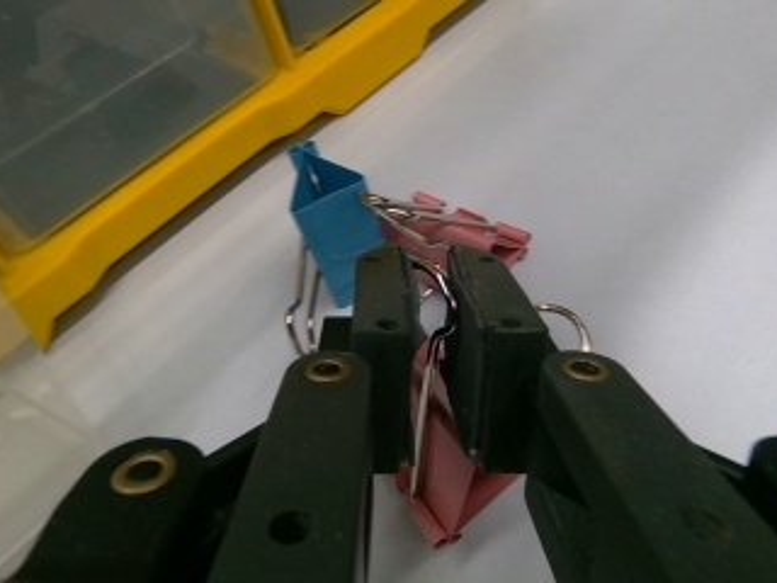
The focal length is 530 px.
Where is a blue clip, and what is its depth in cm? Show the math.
Pixel: (338, 224)
Endpoints: (304, 234), (363, 204)
Size in pixels = sqrt((363 - 304)^2 + (234 - 204)^2) = 66 px
Physical size ≈ 1.5 cm
Depth = focal length * physical size / size in pixels = 530 * 1.5 / 66 = 12.0 cm
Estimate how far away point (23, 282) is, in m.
0.161
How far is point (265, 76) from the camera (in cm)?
20.0
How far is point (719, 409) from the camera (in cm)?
12.0
